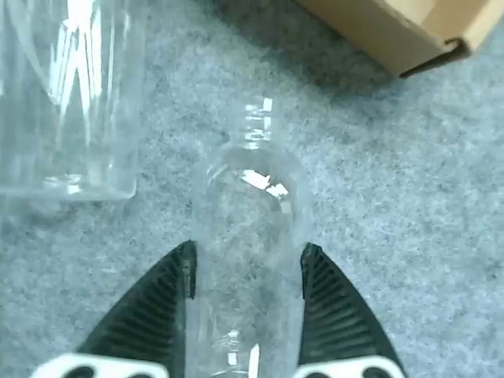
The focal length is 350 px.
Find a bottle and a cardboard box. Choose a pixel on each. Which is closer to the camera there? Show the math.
Bottle: at (239, 194), depth: about 12.3 cm
Cardboard box: at (412, 35), depth: about 10.1 cm
Compare the depths: 10.1 < 12.3
Answer: cardboard box
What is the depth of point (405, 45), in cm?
10.8
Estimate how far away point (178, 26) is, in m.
0.121
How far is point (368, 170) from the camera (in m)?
0.130
